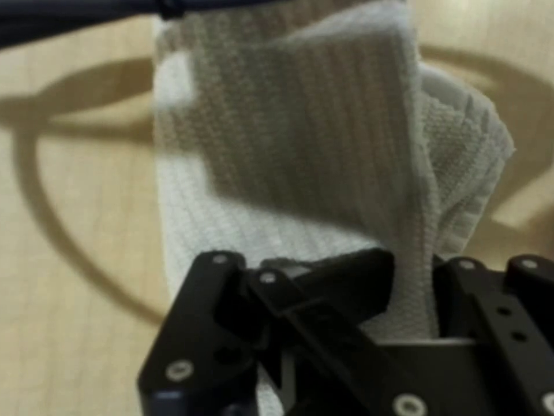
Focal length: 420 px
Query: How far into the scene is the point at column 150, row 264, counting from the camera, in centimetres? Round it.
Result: Roughly 15 centimetres
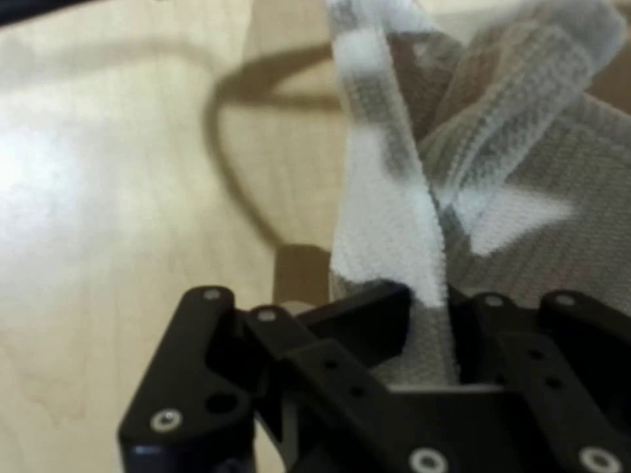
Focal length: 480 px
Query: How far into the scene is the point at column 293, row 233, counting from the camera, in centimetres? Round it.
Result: Roughly 18 centimetres
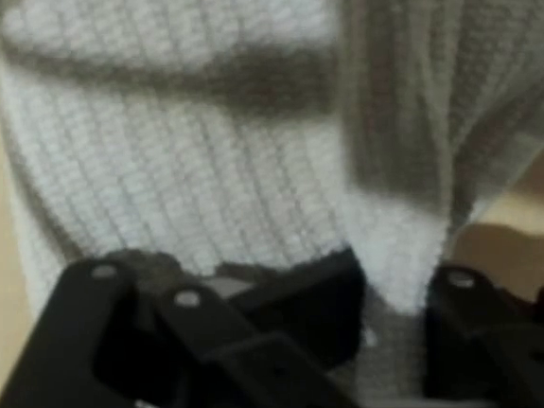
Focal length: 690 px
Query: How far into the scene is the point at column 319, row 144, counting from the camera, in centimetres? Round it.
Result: Roughly 14 centimetres
